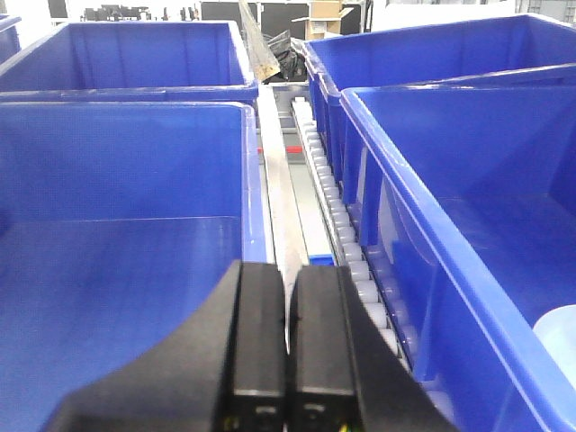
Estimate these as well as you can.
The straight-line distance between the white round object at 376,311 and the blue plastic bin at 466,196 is 28 centimetres.
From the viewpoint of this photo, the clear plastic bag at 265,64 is 74 centimetres away.
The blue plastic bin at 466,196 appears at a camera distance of 65 centimetres.
